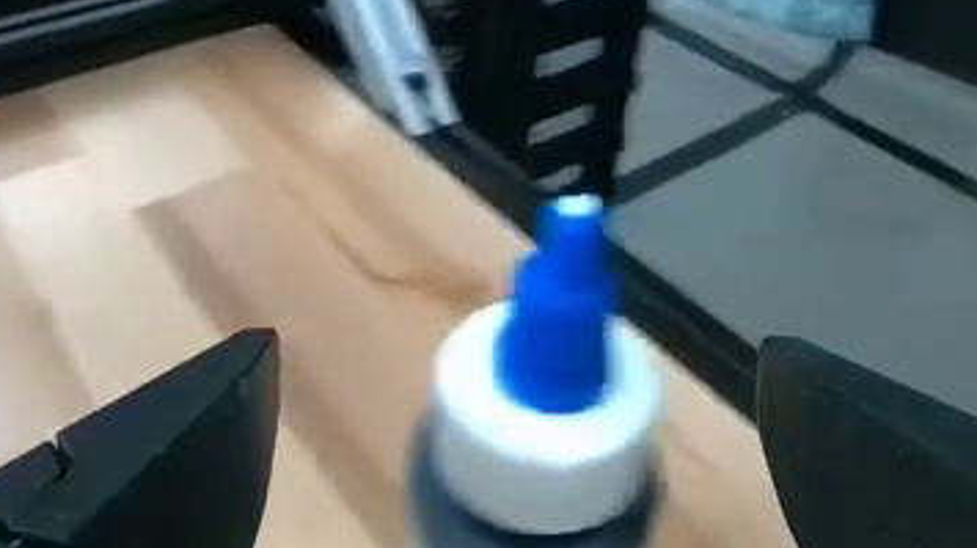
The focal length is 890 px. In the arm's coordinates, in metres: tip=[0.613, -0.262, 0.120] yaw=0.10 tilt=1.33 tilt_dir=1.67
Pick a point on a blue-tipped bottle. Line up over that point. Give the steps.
Blue-tipped bottle: at (529, 452)
Spot straight below the gripper: (537, 381)
Gap right in the image ≈ -0.001 m
Gap up in the image ≈ -0.011 m
Image right, in the arm's axes = (cos(yaw), sin(yaw)) = (cos(0.10), sin(0.10)) = (0.995, 0.100)
Image up, in the arm's axes = (-sin(yaw), cos(yaw)) = (-0.100, 0.995)
Move = gap right × image right + gap up × image up = -0.001 × (0.995, 0.100) + (-0.011) × (-0.100, 0.995) = (0.000, -0.011) m
Target = tip + move = (0.613, -0.262) + (0.000, -0.011) = (0.613, -0.273) m
Length of the move = √(0.000² + (-0.011)²) = 0.011 m
Lined up before the move (within 0.02 m)? 0.011 < 0.02, so yes
